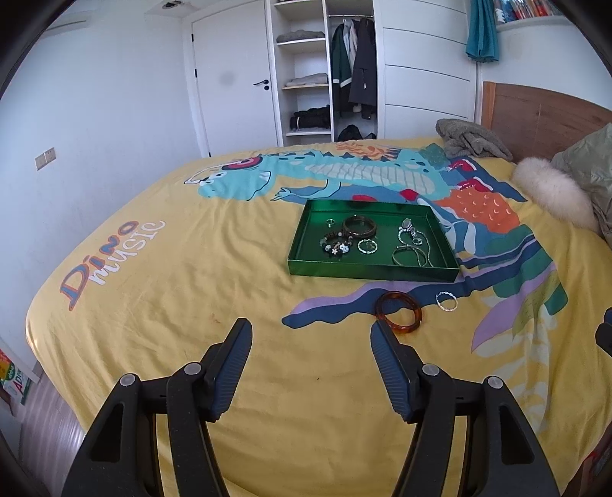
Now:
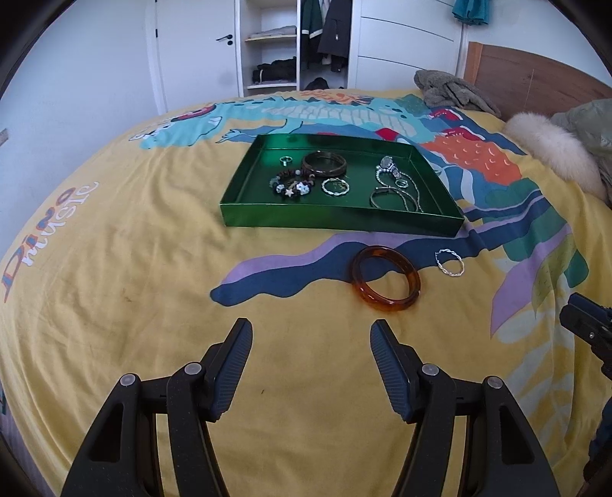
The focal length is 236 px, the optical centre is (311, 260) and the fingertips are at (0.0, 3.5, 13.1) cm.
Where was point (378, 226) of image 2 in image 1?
[397, 277]
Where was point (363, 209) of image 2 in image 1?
[387, 266]
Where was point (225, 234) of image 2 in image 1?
[290, 280]
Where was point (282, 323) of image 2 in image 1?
[330, 339]
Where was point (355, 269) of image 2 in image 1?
[378, 306]
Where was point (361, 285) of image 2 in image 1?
[382, 317]
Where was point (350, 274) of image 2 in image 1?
[375, 310]
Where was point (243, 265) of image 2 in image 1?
[304, 302]
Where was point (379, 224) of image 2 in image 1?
[397, 275]
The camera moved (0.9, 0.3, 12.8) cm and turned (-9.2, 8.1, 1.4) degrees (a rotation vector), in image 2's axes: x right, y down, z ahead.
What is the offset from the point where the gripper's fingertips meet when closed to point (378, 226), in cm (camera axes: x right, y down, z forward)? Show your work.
Same point in image 1: (397, 277)
Lens distortion: too large to triangulate
Depth ≈ 26.6 cm
Right of the camera ≈ 7.9 cm
Down from the camera ≈ -4.0 cm
Offset = (right, down, depth) − fingertips = (7.9, -4.0, 26.6) − (0.0, 3.5, 13.1) = (7.9, -7.5, 13.5) cm
Between the fingers? no
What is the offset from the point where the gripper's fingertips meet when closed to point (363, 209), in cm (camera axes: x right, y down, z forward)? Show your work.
Same point in image 1: (387, 266)
Lens distortion: too large to triangulate
Depth ≈ 24.9 cm
Right of the camera ≈ 5.7 cm
Down from the camera ≈ -5.6 cm
Offset = (right, down, depth) − fingertips = (5.7, -5.6, 24.9) − (0.0, 3.5, 13.1) = (5.7, -9.1, 11.8) cm
Between the fingers? no
